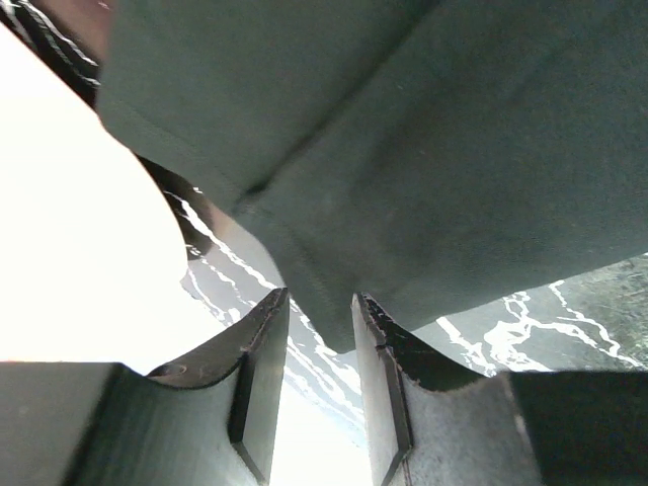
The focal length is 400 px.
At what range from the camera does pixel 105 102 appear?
208 millimetres

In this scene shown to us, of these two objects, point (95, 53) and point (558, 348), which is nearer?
point (558, 348)

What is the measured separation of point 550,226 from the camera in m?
0.13

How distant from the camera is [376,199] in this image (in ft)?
0.54

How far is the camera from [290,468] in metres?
0.38

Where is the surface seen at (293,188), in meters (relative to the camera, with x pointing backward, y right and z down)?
(-0.187, -0.015, -0.027)

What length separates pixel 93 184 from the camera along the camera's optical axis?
0.25 m

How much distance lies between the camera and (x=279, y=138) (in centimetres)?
17.7

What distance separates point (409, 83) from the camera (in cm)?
13.2

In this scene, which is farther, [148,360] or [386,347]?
[148,360]

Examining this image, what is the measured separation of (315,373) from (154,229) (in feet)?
0.56

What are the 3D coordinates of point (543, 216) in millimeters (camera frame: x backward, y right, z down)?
(-132, 73, -10)

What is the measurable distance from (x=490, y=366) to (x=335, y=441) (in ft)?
0.86

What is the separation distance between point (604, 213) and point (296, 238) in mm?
134

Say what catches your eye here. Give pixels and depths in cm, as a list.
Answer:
- black t-shirt (457, 151): 13.4 cm

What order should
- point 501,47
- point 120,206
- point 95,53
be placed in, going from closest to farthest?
point 501,47, point 95,53, point 120,206

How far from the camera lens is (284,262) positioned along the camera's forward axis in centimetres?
21.7

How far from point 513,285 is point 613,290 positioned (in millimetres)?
33
